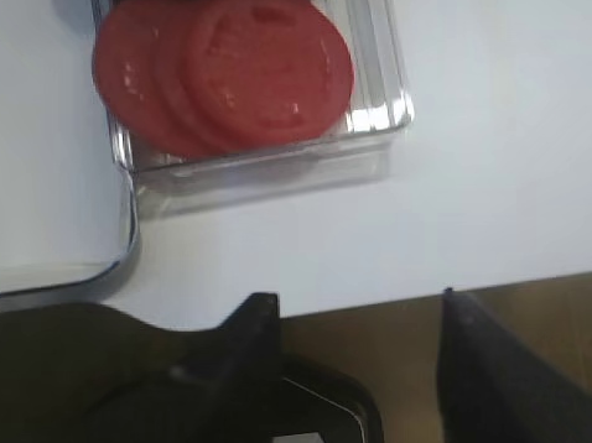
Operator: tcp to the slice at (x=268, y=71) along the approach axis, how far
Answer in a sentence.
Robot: The along-axis distance from the fingertips to the slice at (x=268, y=71) works out to 0.190 meters.
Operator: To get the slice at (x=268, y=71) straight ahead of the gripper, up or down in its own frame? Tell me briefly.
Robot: It's up.
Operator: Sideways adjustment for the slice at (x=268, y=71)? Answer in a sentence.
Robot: Laterally, the slice at (x=268, y=71) lies away from the gripper tips by 0.042 meters to the left.
